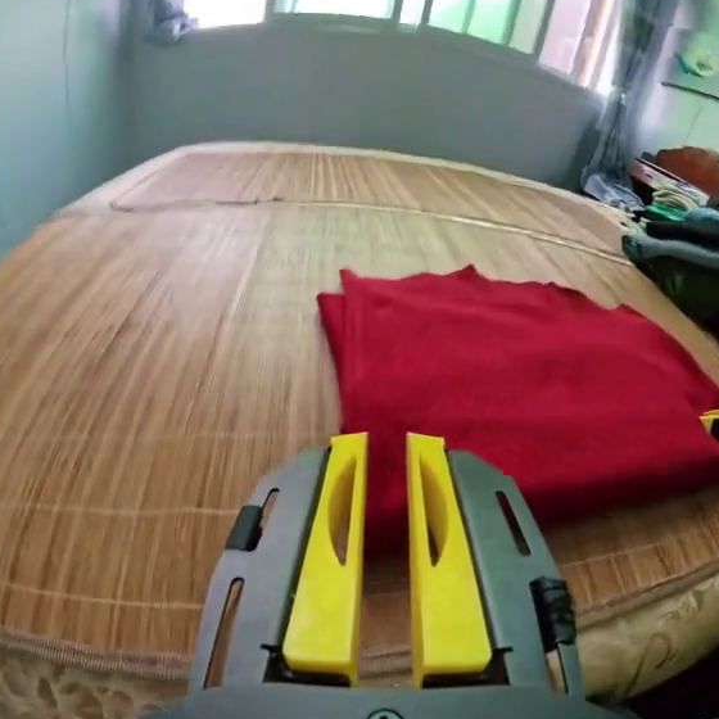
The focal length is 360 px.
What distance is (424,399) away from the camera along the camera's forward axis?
13.21 inches

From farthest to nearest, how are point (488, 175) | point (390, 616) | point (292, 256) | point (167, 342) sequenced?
point (488, 175) → point (292, 256) → point (167, 342) → point (390, 616)

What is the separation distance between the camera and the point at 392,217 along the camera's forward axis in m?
0.827

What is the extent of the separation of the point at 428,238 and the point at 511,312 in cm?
32.3

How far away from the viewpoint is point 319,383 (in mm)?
388

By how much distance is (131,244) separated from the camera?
64.3 centimetres

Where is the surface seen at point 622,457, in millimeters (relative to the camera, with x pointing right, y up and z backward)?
(265, -86, -296)

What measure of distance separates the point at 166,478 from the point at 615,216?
2.146m

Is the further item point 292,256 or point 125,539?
point 292,256

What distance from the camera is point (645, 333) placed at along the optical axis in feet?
1.793

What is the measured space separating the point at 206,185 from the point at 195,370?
2.675ft

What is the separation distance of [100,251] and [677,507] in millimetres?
1023

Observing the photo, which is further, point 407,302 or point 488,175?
point 488,175

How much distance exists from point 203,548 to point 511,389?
0.326 meters

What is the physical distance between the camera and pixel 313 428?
340mm

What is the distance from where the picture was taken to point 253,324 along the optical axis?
461 mm

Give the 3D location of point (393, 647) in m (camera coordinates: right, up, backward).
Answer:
(0.021, -0.192, -0.192)

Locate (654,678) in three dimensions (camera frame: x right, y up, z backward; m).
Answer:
(0.288, -0.286, -0.178)

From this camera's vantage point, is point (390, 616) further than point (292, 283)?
No

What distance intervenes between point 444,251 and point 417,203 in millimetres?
318

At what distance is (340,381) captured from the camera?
1.215 ft

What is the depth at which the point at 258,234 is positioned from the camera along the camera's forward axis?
0.685 m

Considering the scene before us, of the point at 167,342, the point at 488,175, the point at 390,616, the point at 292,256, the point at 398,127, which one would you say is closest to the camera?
the point at 390,616
